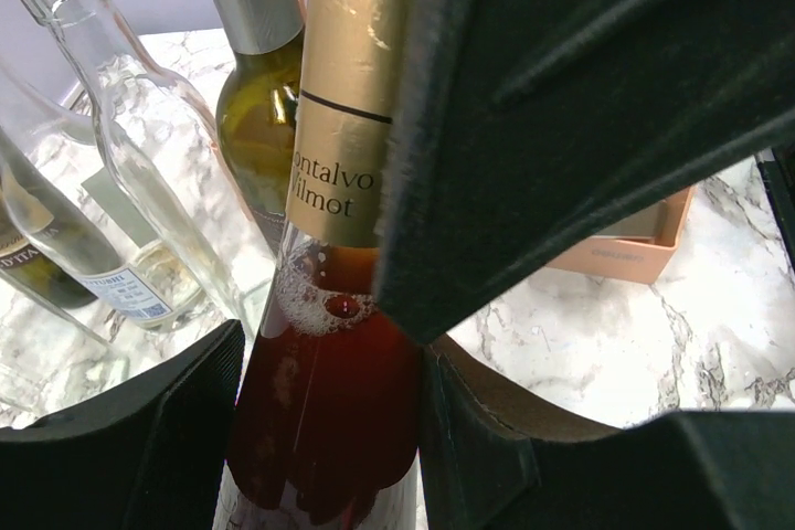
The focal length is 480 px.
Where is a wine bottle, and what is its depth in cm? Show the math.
Location: (73, 210)
Edges: (3, 195), (77, 115)
Apparent span = sqrt((77 - 3)^2 + (195 - 115)^2) = 109 px
Physical span: about 6.2 cm
Depth = focal length * physical span / apparent span = 480 * 6.2 / 109 = 27.3 cm
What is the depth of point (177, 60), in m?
0.614
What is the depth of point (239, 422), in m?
0.123
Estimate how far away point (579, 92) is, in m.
0.055
